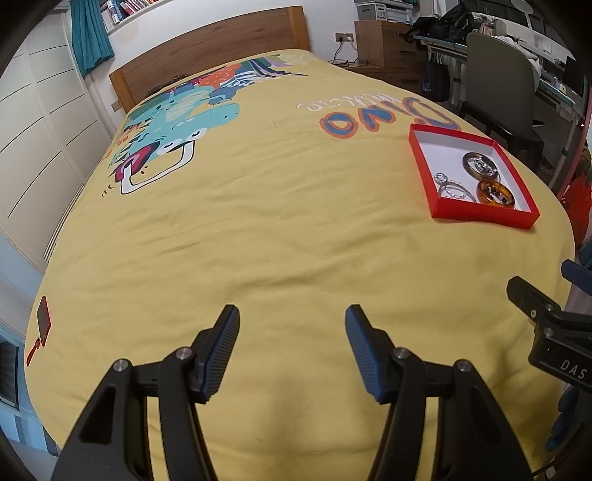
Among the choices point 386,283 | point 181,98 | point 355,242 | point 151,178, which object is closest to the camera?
point 386,283

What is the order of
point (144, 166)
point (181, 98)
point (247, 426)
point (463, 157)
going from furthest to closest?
1. point (181, 98)
2. point (144, 166)
3. point (463, 157)
4. point (247, 426)

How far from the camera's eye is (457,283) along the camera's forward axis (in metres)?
0.192

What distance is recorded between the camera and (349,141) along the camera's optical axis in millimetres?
378

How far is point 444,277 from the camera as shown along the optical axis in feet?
0.660

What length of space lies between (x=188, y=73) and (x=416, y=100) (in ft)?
5.231

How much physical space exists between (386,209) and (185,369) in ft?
0.904

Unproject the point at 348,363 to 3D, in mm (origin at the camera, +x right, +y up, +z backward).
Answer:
(49, -101, -180)

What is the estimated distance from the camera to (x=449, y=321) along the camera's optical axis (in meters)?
0.172

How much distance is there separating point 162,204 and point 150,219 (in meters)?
0.037

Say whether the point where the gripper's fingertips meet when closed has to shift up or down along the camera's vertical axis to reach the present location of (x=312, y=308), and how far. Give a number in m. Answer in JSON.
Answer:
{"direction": "down", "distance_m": 0.023}

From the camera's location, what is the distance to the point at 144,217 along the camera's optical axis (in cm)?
36.0

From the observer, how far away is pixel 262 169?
1.180 feet

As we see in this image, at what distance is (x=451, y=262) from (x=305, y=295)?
168 millimetres

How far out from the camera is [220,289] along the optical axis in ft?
0.828

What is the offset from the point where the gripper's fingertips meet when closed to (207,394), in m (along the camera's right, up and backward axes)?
(-0.030, -0.015, 0.067)

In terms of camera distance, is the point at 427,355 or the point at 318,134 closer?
the point at 427,355

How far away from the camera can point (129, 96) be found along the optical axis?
1.125m

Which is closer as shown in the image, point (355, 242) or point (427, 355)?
point (427, 355)

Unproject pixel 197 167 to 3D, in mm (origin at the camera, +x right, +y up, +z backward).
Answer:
(-194, 167, -412)

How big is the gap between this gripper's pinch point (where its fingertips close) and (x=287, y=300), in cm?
10.0

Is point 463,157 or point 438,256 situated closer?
point 438,256

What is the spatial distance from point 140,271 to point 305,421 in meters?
0.301

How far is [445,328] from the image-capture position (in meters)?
0.170

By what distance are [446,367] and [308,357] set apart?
14.4 centimetres

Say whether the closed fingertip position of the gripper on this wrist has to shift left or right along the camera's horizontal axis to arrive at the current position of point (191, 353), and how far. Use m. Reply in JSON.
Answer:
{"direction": "left", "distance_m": 0.038}

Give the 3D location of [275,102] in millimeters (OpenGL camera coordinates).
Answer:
(-52, 447, -585)
